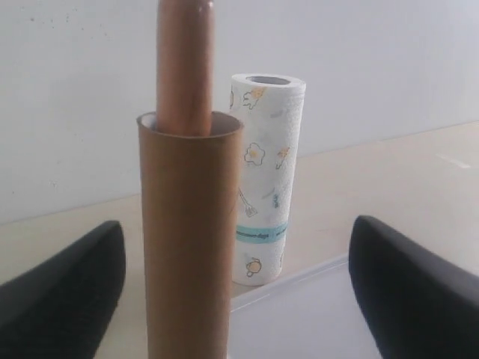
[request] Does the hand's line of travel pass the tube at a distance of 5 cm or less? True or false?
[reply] true
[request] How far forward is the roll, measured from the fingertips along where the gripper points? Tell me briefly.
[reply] 26.5 cm ahead.
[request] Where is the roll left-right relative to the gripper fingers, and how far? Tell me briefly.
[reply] 3.2 cm to the right, more or less.
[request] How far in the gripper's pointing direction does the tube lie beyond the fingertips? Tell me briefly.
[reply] Approx. 4.4 cm.
